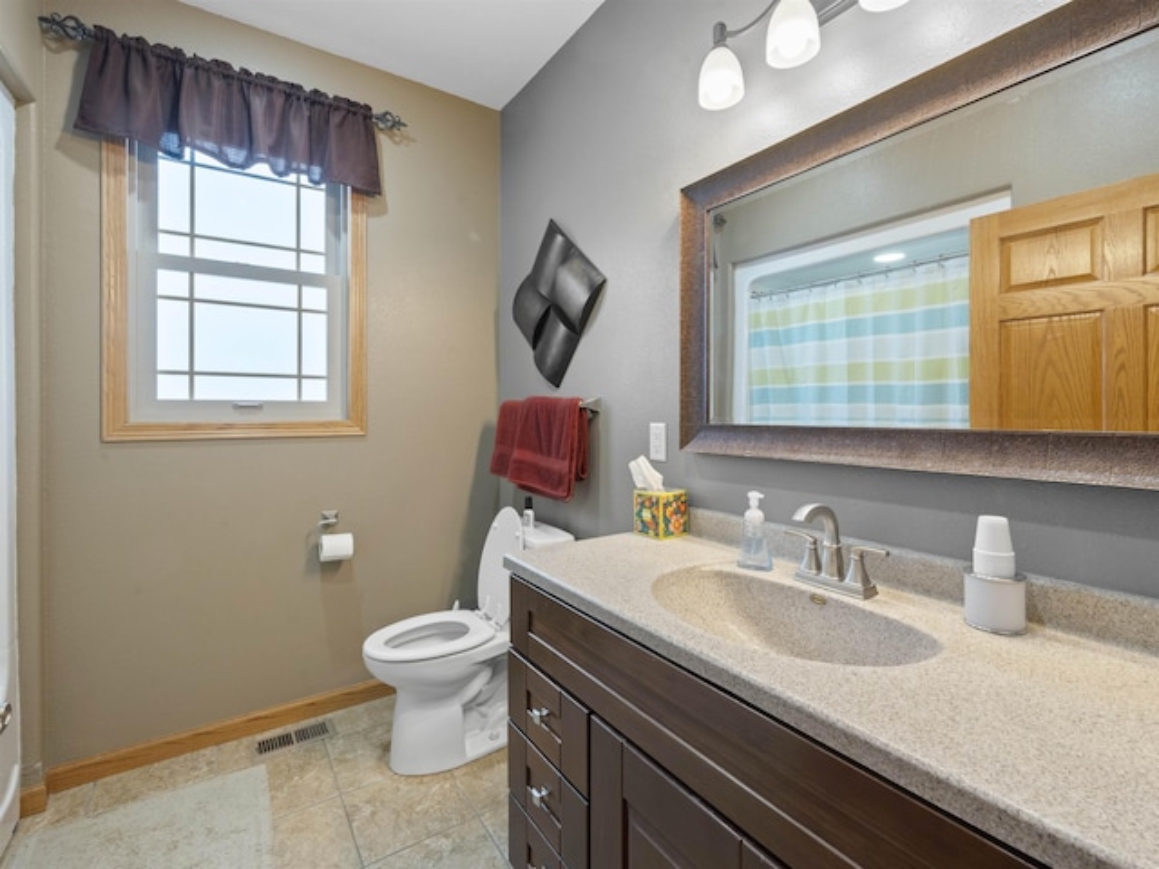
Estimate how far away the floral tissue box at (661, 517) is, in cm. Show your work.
Endpoints: (633, 513), (689, 513)
True size ≈ 15.6 cm
Size in pixels = 689 - 633 = 56 px
Focal length ≈ 550 px
Depth = focal length × true size / size in pixels = 550 × 15.6 / 56 = 153.2 cm
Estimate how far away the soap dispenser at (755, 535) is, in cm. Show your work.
Endpoints: (755, 490), (755, 570)
True size ≈ 18.0 cm
Size in pixels = 570 - 490 = 80 px
Depth = focal length × true size / size in pixels = 550 × 18.0 / 80 = 123.8 cm
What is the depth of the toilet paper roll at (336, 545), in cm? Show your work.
Endpoints: (318, 547), (354, 547)
True size ≈ 13.9 cm
Size in pixels = 354 - 318 = 36 px
Depth = focal length × true size / size in pixels = 550 × 13.9 / 36 = 212.4 cm
